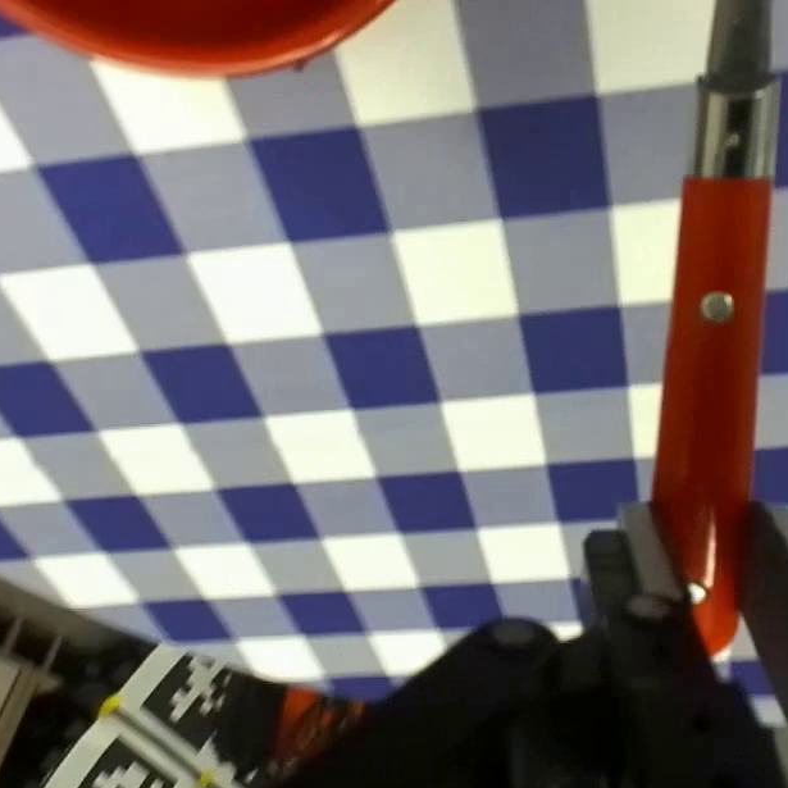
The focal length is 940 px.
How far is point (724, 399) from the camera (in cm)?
15.5
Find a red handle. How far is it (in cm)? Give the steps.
Pixel: (714, 350)
Opposite edges: (661, 410), (754, 417)
Size in the image = √((754 - 661)² + (417 - 410)²) = 93 px
Real size ≈ 1.5 cm
Distance = focal length · real size / size in the image = 940 · 1.5 / 93 = 15.2 cm
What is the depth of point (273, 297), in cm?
37.5
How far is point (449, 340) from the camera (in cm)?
38.6
